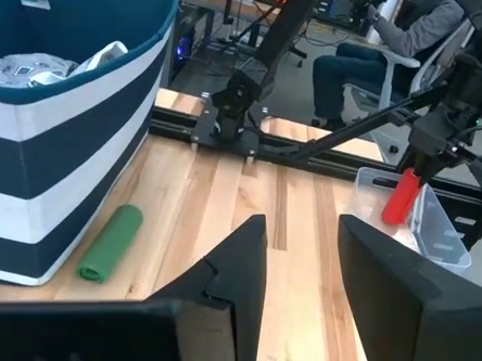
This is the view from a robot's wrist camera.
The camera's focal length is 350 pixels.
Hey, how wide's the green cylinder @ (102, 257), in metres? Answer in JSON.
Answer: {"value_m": 0.04}
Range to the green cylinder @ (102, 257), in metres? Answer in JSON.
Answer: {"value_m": 0.41}
